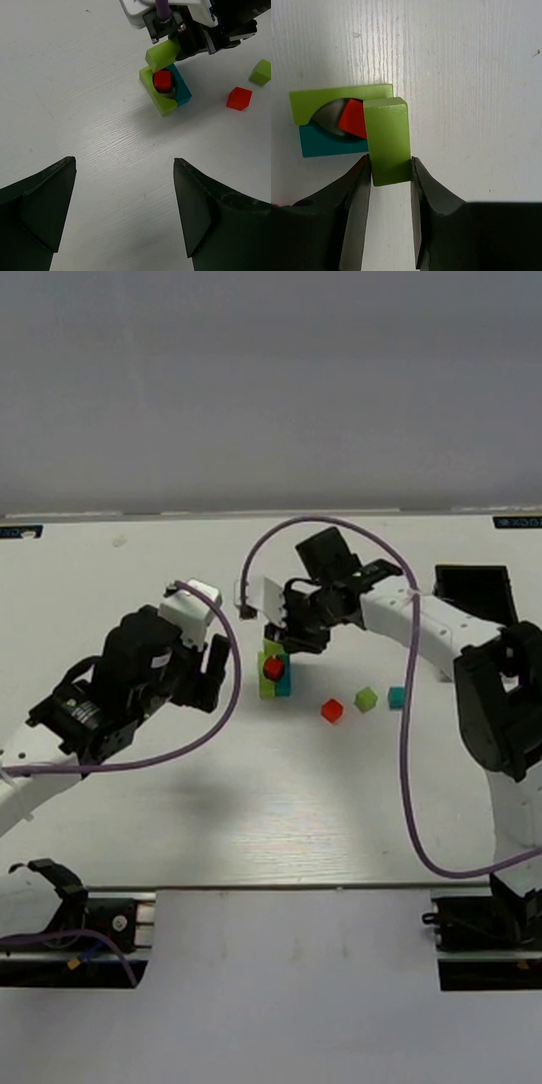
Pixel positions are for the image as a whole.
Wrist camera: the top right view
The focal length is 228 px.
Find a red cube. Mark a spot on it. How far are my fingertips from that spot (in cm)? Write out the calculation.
Where the fingertips would meet: at (392, 161), depth ≈ 14.9 cm
Red cube: at (352, 117), depth ≈ 17.3 cm
Ahead = object depth - fingertip depth = 17.3 - 14.9 = 2.4 cm
Right of the fingertips ≈ -3.1 cm
Down from the fingertips ≈ -3.1 cm
Straight-line distance = sqrt(ahead^2 + right^2 + down^2) = sqrt(2.4^2 + (-3.1)^2 + (-3.1)^2) = 5.0 cm
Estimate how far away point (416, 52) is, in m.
0.197
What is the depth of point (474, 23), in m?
0.203
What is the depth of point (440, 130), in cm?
22.1
